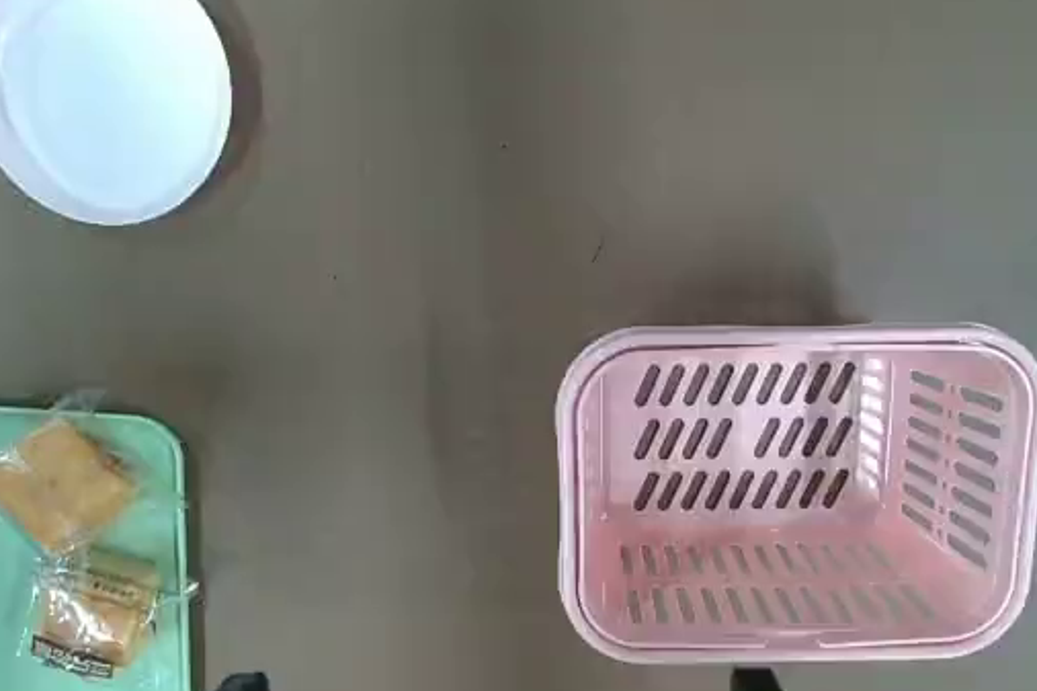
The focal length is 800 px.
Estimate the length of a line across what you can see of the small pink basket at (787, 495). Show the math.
True size ≈ 19.1 cm
Opposite edges: (802, 331), (805, 659)
Apparent size = sqrt((805 - 802)^2 + (659 - 331)^2) = 328 px
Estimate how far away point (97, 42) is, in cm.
54.8
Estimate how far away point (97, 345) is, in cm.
59.7
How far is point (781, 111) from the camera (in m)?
0.553
